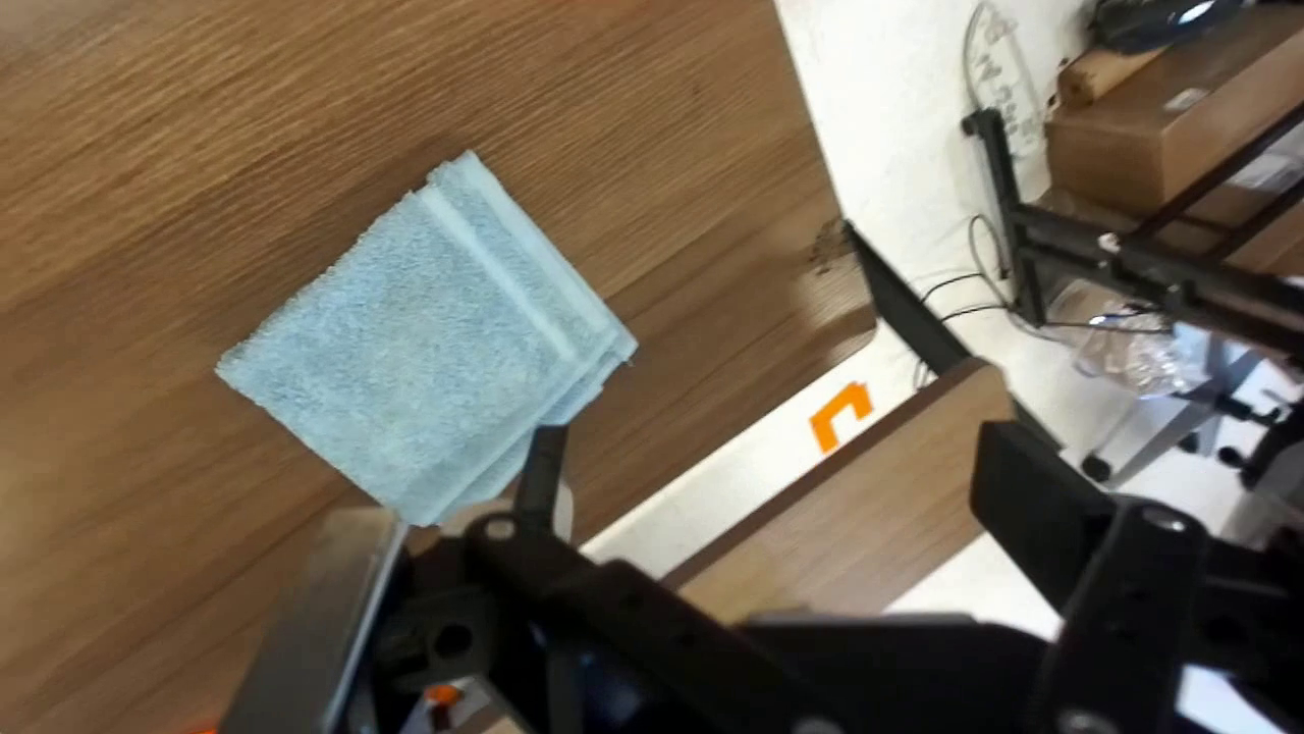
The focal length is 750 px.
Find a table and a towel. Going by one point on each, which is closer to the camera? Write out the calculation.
Table: pixel (133, 195), depth: about 35.6 cm
Towel: pixel (406, 347), depth: about 42.8 cm
Depths: 35.6 < 42.8
Closer to the camera: table
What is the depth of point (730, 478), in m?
1.459
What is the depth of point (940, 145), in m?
1.335
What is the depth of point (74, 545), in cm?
41.2
